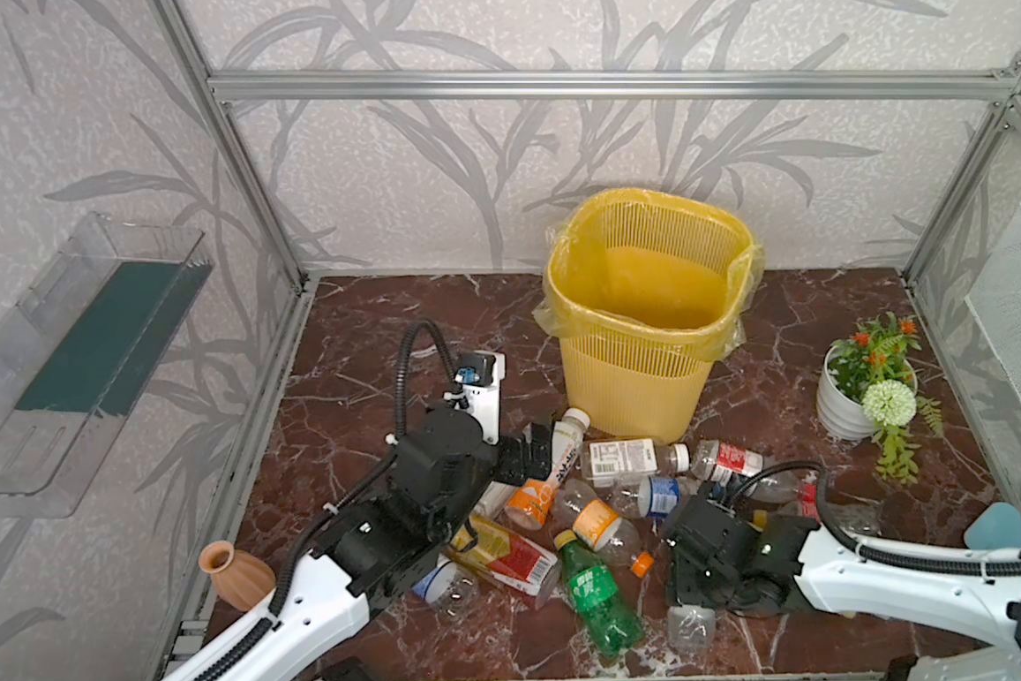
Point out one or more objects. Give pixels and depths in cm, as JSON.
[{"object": "green soda bottle", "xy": [611, 623], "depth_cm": 83.5}, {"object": "white pot artificial flowers", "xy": [868, 381], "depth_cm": 90.5}]
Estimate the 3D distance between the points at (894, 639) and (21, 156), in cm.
113.9
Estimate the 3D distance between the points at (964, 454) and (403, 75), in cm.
102.2
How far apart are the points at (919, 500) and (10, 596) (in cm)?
110.6
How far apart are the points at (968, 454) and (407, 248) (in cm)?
101.0
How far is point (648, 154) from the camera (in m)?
1.082
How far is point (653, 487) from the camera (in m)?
0.884
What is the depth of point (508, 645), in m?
0.821
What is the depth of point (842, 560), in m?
0.561
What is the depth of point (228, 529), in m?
0.936
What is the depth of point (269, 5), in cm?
88.7
